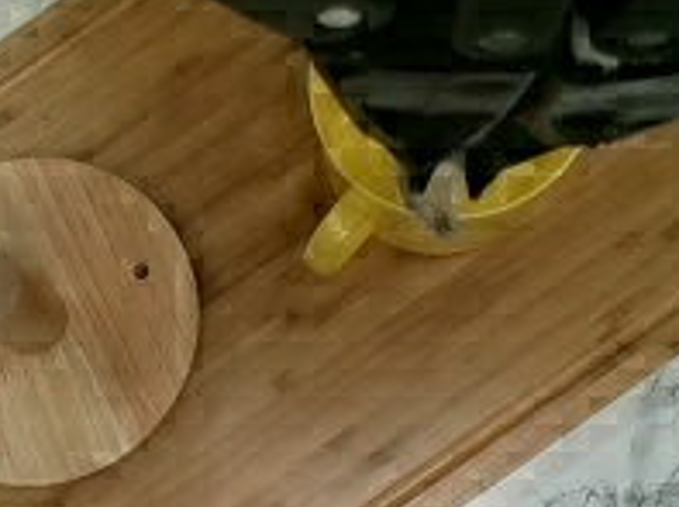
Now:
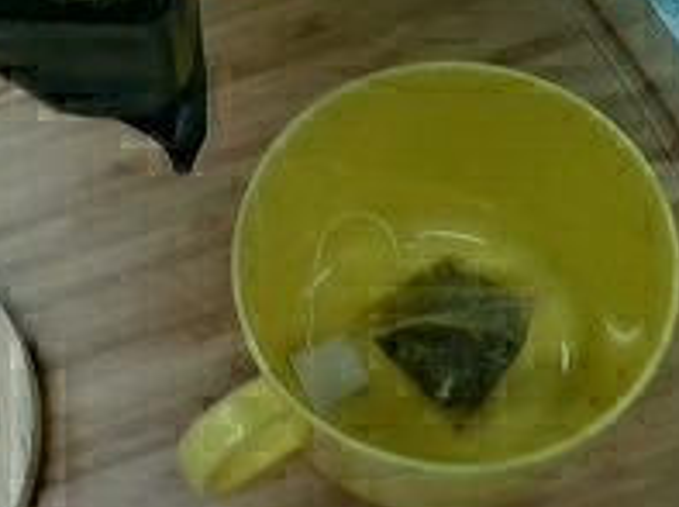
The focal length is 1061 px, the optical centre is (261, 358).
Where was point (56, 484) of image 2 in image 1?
[209, 303]
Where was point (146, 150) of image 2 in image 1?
[196, 49]
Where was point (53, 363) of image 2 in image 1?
[179, 222]
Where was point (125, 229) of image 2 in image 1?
[196, 113]
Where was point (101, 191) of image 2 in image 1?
[170, 90]
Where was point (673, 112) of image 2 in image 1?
out of view
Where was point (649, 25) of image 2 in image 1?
out of view
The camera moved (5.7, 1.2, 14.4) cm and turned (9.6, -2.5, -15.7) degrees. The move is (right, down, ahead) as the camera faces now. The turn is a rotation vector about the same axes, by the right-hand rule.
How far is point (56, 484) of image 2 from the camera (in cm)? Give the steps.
Match in image 1: (209, 303)
Lens distortion: small
With the camera's turn undone = (209, 303) rotated by (-9.6, 2.5, 15.7) degrees = (247, 473)
Parallax in x = 247 - 56 = 191 px
Pixels from centre = 247 - 261 = -14 px
Depth = (focal length * move right - pixels from centre * move ahead) / parallax = (1061 * 5.7 - (-14) * 14.4) / 191 = (6047.7 - (-201.6)) / 191 = 6249.3 / 191 = 32.7 cm
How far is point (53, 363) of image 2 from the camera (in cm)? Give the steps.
Match in image 1: (179, 222)
Lens distortion: small
With the camera's turn undone = (179, 222) rotated by (-9.6, 2.5, 15.7) degrees = (241, 388)
Parallax in x = 241 - 53 = 188 px
Pixels from centre = 241 - 261 = -20 px
Depth = (focal length * move right - pixels from centre * move ahead) / parallax = (1061 * 5.7 - (-20) * 14.4) / 188 = (6047.7 - (-288)) / 188 = 6335.7 / 188 = 33.7 cm
